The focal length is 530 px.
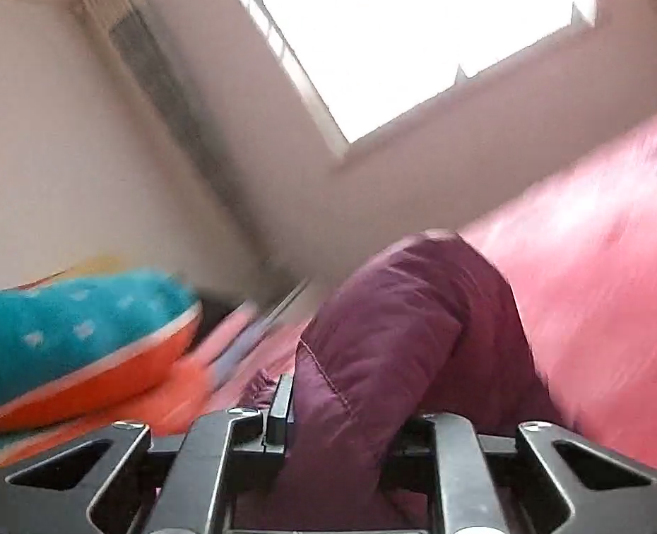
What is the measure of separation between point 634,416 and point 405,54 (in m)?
1.98

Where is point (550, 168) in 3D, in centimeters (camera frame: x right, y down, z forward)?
(88.3, -40.3, 194.3)

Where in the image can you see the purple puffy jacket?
(400, 323)

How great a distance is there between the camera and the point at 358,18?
204.9cm

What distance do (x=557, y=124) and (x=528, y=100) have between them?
0.15 m

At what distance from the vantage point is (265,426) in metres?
0.10

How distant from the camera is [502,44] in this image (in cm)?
191.3

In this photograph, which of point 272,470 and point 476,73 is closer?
point 272,470

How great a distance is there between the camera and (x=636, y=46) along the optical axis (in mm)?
1708

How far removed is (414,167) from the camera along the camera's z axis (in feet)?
6.92

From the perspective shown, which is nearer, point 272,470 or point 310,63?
point 272,470

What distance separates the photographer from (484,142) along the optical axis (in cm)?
200.2

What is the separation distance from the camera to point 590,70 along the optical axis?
180.2 centimetres

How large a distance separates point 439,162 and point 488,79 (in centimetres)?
40.2

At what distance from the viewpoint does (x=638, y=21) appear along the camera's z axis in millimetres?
1674

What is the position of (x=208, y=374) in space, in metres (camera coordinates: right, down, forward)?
(-0.291, 0.256, 1.219)

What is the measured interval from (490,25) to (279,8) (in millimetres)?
914
